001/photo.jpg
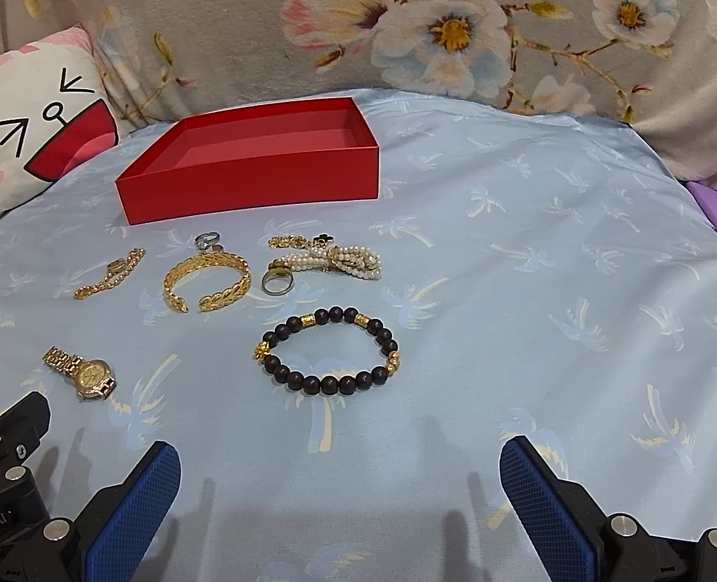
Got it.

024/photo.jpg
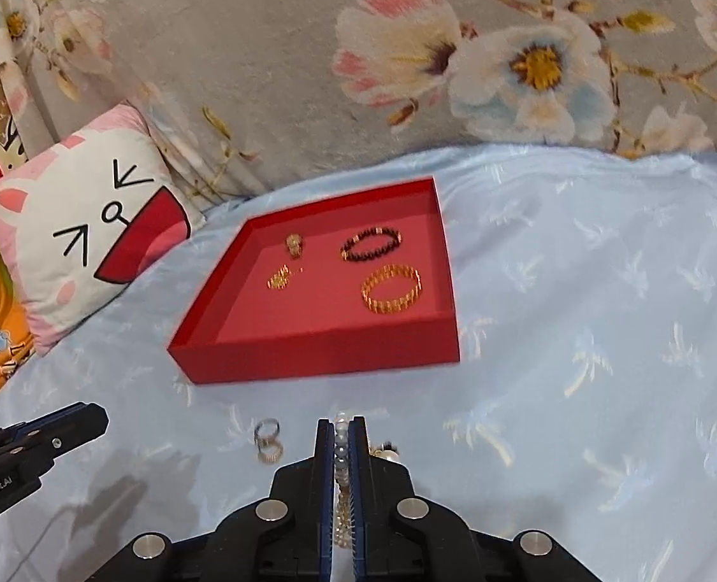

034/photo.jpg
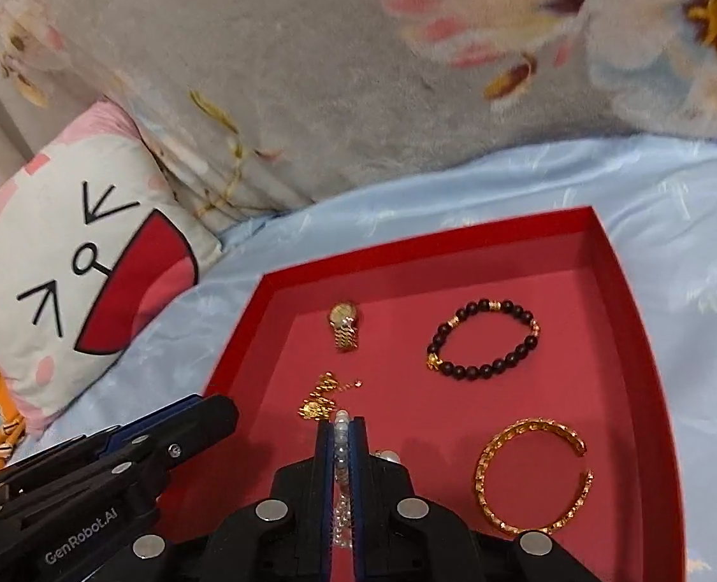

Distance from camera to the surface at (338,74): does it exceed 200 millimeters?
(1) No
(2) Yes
2
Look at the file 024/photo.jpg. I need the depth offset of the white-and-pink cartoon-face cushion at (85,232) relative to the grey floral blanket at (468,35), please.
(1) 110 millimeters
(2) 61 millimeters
1
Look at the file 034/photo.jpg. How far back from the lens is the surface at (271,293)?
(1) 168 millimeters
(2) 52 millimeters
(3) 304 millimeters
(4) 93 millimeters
3
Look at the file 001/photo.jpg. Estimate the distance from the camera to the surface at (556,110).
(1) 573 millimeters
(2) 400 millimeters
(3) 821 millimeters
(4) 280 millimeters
1
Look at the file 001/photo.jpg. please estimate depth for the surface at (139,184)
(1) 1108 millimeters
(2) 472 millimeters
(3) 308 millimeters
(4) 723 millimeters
3
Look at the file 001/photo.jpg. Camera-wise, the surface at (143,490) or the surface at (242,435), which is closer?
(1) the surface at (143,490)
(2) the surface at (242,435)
1
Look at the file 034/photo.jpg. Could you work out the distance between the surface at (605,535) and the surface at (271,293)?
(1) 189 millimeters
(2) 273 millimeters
2
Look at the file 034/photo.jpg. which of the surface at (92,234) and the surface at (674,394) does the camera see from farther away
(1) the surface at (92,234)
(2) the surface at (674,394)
1
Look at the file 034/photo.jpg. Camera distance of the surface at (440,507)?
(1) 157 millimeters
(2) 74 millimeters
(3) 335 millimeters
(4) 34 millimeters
2
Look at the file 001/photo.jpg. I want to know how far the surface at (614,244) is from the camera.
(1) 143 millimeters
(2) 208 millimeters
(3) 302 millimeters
3
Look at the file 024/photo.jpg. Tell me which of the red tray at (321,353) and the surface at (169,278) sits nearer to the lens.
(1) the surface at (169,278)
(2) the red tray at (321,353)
2
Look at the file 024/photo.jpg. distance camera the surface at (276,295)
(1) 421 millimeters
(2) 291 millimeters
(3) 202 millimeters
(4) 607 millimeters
1
